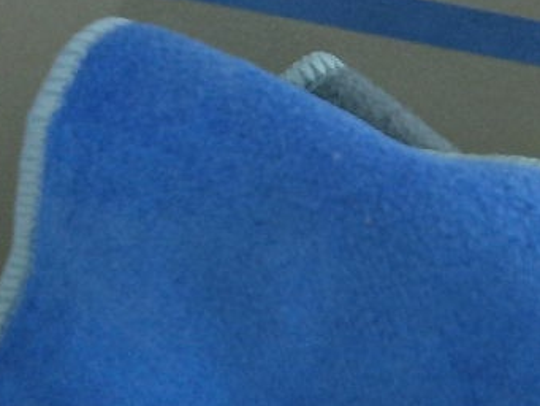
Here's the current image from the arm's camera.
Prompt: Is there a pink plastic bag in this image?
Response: No.

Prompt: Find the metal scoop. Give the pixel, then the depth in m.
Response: This image doesn't seem to have a metal scoop in it.

